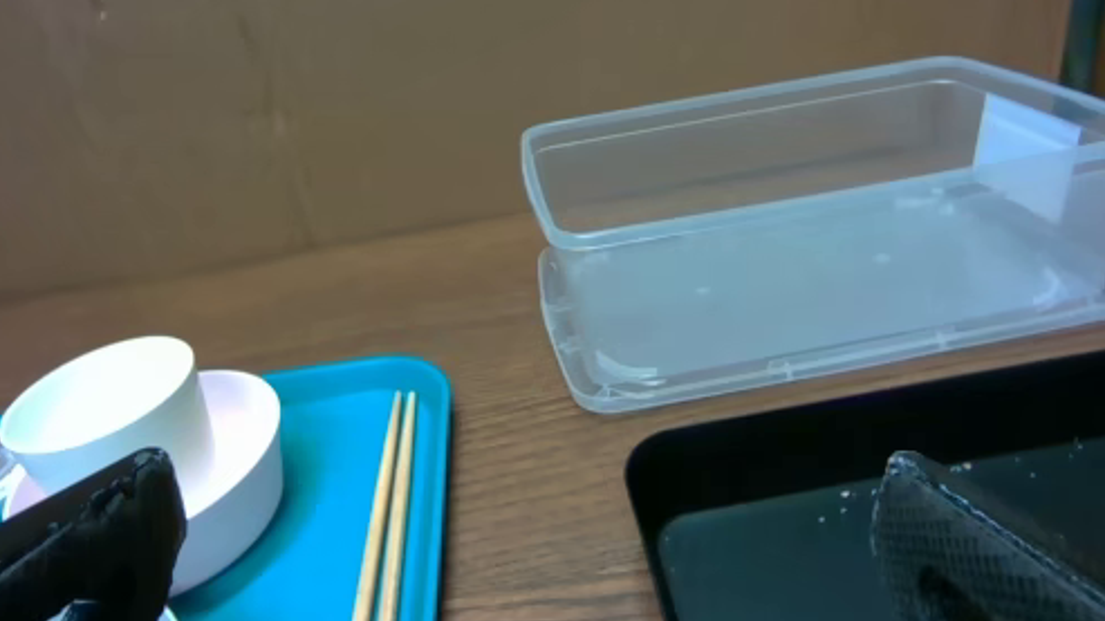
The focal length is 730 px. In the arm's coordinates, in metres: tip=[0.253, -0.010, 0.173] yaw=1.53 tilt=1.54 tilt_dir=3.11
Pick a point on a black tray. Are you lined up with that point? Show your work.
Black tray: pixel (1101, 436)
Spot straight below the gripper: below the picture
Error right in the picture ≈ 0.229 m
Error up in the picture ≈ 0.179 m
Picture right, in the arm's axes = (cos(yaw), sin(yaw)) = (cos(1.53), sin(1.53)) = (0.041, 0.999)
Picture up, in the arm's axes = (-sin(yaw), cos(yaw)) = (-0.999, 0.041)
Move = error right · picture right + error up · picture up = 0.229 · (0.041, 0.999) + 0.179 · (-0.999, 0.041) = (-0.169, 0.236) m
Target = tip + move = (0.253, -0.010) + (-0.169, 0.236) = (0.084, 0.226) m
Length of the move = √((-0.169)² + 0.236²) = 0.290 m
Lined up (within 0.02 m)? 0.290 ≥ 0.02, so no
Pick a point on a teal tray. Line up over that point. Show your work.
Teal tray: pixel (290, 586)
Spot straight below the gripper: below the picture
Error right in the picture ≈ -0.135 m
Error up in the picture ≈ 0.143 m
Picture right, in the arm's axes = (cos(yaw), sin(yaw)) = (cos(1.53), sin(1.53)) = (0.041, 0.999)
Picture up, in the arm's axes = (-sin(yaw), cos(yaw)) = (-0.999, 0.041)
Move = error right · picture right + error up · picture up = -0.135 · (0.041, 0.999) + 0.143 · (-0.999, 0.041) = (-0.148, -0.129) m
Target = tip + move = (0.253, -0.010) + (-0.148, -0.129) = (0.105, -0.139) m
Length of the move = √((-0.148)² + (-0.129)²) = 0.196 m
Lined up before the move (within 0.02 m)? 0.196 ≥ 0.02, so no
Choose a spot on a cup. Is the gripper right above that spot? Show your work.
Cup: pixel (135, 418)
Spot straight below the gripper: below the picture
Error right in the picture ≈ -0.174 m
Error up in the picture ≈ 0.155 m
Picture right, in the arm's axes = (cos(yaw), sin(yaw)) = (cos(1.53), sin(1.53)) = (0.041, 0.999)
Picture up, in the arm's axes = (-sin(yaw), cos(yaw)) = (-0.999, 0.041)
Move = error right · picture right + error up · picture up = -0.174 · (0.041, 0.999) + 0.155 · (-0.999, 0.041) = (-0.162, -0.167) m
Target = tip + move = (0.253, -0.010) + (-0.162, -0.167) = (0.091, -0.177) m
Length of the move = √((-0.162)² + (-0.167)²) = 0.233 m
Lined up (within 0.02 m)? 0.233 ≥ 0.02, so no
